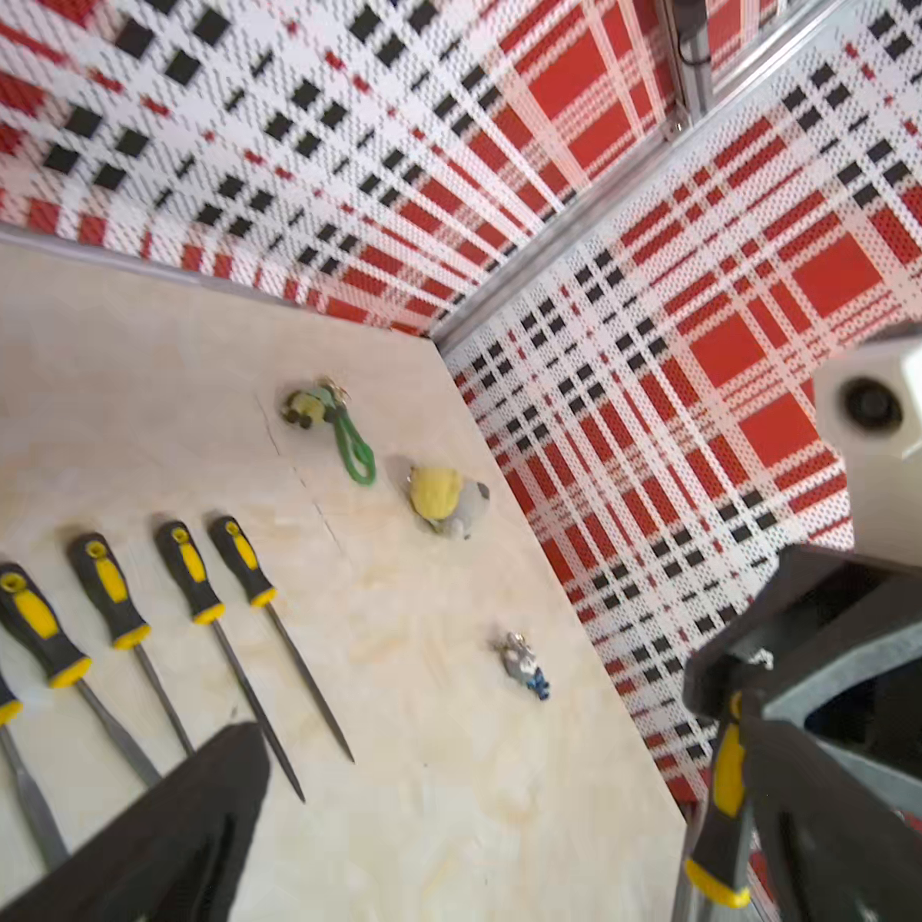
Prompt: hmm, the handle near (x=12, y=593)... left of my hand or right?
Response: left

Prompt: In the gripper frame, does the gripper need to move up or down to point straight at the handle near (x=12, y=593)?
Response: down

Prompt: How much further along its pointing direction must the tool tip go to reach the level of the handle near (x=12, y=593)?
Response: around 12.4 centimetres

